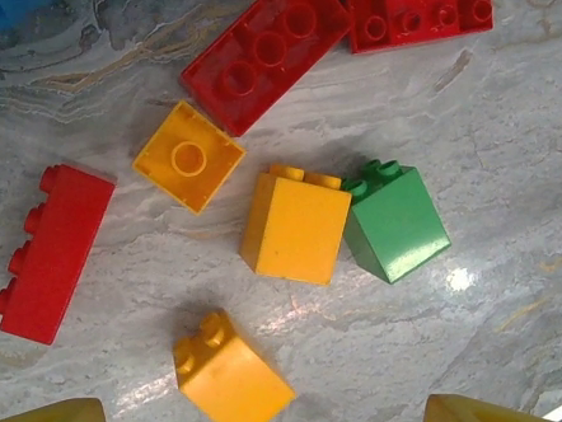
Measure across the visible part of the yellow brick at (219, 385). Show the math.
True span ≈ 3.1 cm
Opposite edges: (197, 405), (256, 353)
Span in pixels = sqrt((256 - 197)^2 + (405 - 353)^2) = 79 px
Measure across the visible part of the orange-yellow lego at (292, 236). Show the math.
True span ≈ 4.3 cm
Opposite edges: (282, 278), (308, 173)
Span in pixels = sqrt((308 - 282)^2 + (278 - 173)^2) = 108 px
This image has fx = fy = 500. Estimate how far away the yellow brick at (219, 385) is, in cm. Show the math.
Depth = focal length * true span / span in pixels = 500 * 3.1 / 79 = 19.6 cm
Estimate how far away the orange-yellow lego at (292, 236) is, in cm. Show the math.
Depth = focal length * true span / span in pixels = 500 * 4.3 / 108 = 19.9 cm
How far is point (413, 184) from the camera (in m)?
0.200
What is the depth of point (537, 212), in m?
0.253
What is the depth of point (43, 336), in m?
0.182
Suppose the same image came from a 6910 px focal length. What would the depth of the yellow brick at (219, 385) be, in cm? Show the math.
Depth = focal length * true span / span in pixels = 6910 * 3.1 / 79 = 271.2 cm
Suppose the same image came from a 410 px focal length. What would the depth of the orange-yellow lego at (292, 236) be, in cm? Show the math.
Depth = focal length * true span / span in pixels = 410 * 4.3 / 108 = 16.3 cm
